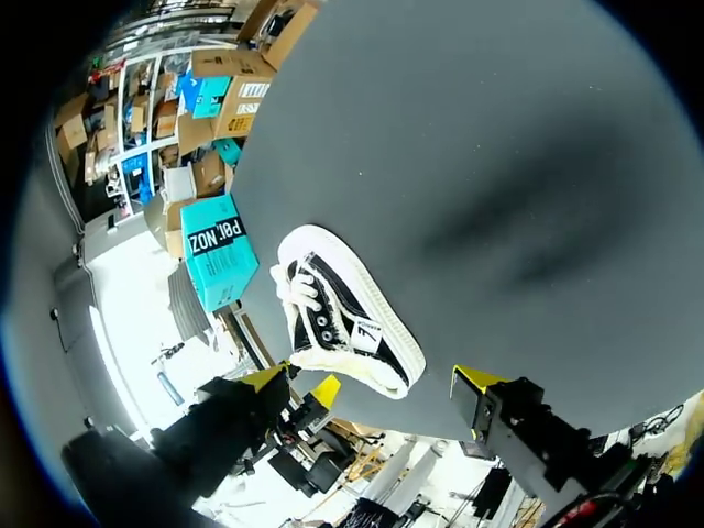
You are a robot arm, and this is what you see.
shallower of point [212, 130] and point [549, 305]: point [549, 305]
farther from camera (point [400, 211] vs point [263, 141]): point [263, 141]
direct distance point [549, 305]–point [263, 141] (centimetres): 47.7
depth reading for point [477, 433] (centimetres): 7.2
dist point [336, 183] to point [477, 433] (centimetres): 27.6
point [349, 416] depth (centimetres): 52.3
